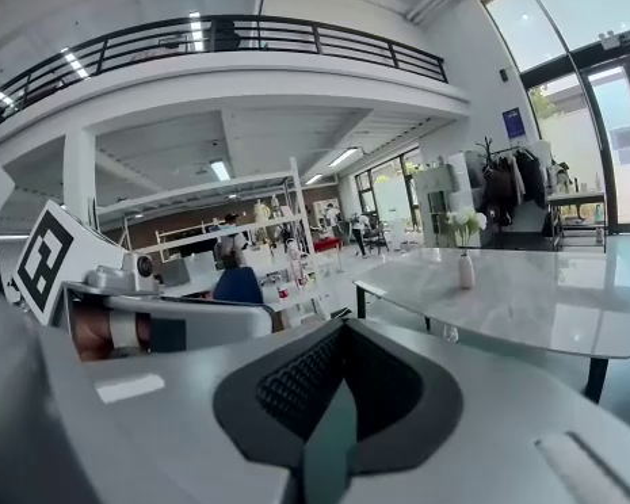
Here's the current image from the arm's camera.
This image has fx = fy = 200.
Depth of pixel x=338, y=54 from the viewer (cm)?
Looks like 198.5 centimeters.
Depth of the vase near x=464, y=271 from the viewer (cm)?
Looks like 63.9 centimeters.
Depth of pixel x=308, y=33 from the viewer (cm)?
Looks like 177.7 centimeters.
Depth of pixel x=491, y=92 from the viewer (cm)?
Looks like 199.5 centimeters.
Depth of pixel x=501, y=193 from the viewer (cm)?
Looks like 201.2 centimeters.
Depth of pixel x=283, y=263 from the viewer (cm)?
Looks like 202.5 centimeters.
